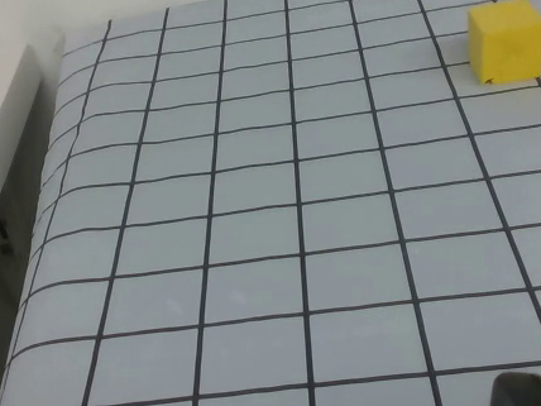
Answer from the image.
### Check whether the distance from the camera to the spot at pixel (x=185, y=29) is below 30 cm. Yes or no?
no

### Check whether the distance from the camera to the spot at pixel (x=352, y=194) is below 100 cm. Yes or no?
yes

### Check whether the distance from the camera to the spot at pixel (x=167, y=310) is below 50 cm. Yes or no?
yes

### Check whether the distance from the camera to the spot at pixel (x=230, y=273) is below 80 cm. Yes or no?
yes

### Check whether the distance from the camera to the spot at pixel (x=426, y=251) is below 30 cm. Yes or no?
no

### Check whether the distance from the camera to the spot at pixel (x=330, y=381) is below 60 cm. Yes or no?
yes

